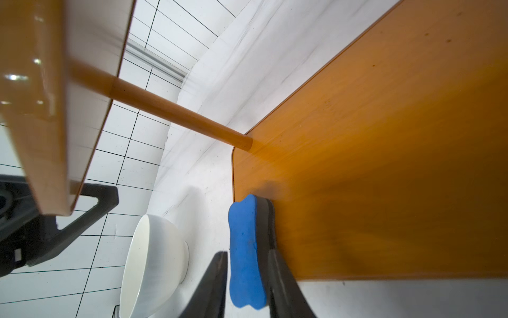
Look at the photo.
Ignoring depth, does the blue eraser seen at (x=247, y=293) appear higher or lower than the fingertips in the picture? In the picture, the blue eraser seen at (x=247, y=293) appears lower than the fingertips.
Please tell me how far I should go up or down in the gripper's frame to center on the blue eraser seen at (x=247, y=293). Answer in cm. The gripper should go 4.2 cm down.
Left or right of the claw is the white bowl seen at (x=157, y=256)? Left, no doubt.
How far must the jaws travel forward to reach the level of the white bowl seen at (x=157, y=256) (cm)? 7.6 cm from the fingertips.
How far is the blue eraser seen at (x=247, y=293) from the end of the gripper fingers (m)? Estimated at 0.042 m.
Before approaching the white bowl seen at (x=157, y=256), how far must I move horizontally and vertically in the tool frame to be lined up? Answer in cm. You'd move 10.7 cm left and 10.2 cm down.
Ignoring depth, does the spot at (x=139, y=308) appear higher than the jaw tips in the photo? No.
